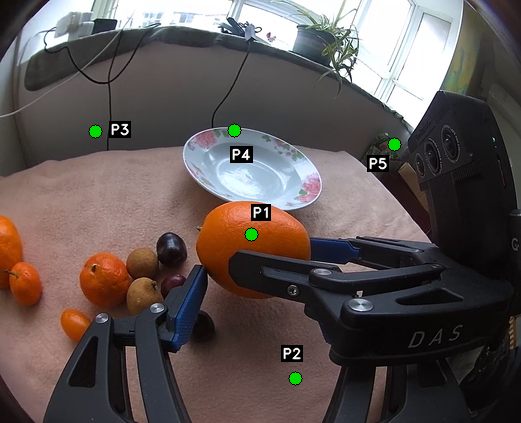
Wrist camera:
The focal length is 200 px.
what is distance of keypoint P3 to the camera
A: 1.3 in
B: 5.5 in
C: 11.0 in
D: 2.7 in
C
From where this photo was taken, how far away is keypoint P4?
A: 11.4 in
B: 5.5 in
A
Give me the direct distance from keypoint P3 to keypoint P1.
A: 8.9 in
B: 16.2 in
B
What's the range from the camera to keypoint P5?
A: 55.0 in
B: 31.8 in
B
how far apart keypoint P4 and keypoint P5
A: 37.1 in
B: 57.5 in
A
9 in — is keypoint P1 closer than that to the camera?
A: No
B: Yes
B
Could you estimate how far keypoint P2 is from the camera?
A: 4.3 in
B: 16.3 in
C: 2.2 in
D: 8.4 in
A
